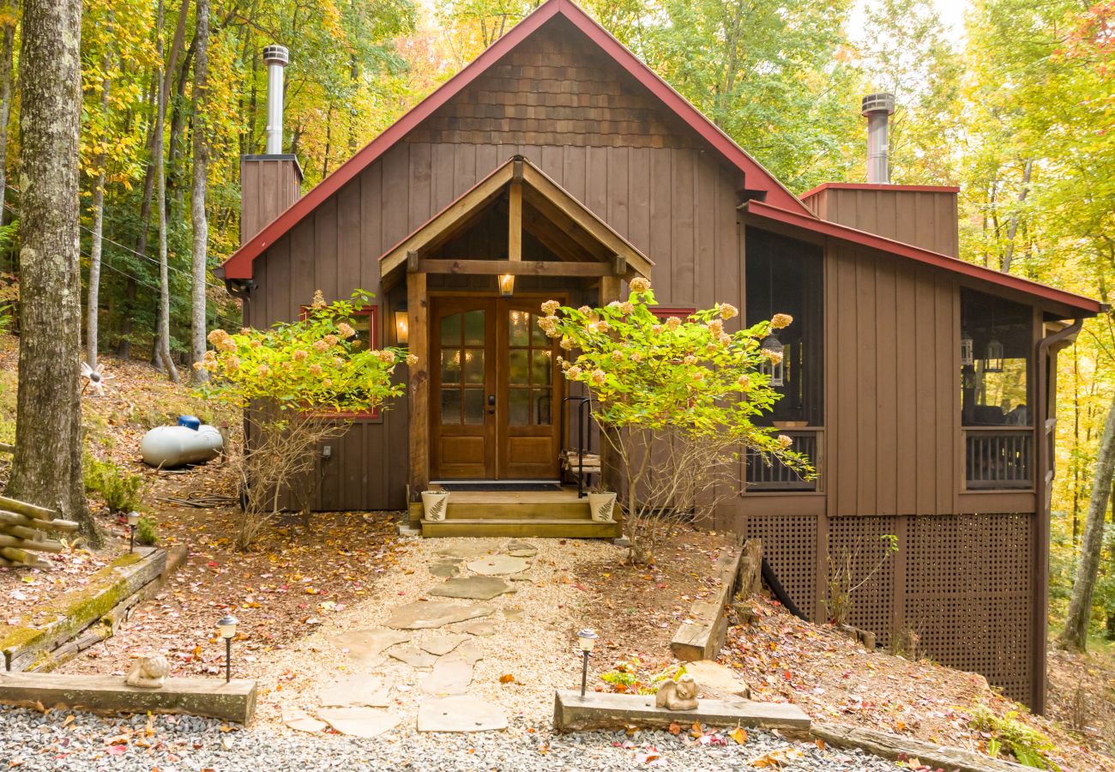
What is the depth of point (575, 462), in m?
7.996
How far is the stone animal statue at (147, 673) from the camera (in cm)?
339.5
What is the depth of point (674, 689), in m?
3.494
